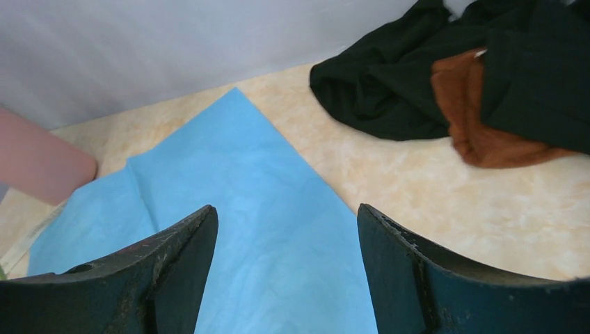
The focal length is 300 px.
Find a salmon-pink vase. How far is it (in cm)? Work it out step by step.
Position in the image: (46, 167)
Opposite edges: (23, 191), (51, 134)
Span in pixels = √((51 − 23)² + (191 − 134)²) = 64 px
Actual span ≈ 11.5 cm
Depth = focal length × actual span ÷ span in pixels = 300 × 11.5 ÷ 64 = 53.9 cm
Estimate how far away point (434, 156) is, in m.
0.421
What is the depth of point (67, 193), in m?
0.588
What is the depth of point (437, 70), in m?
0.444
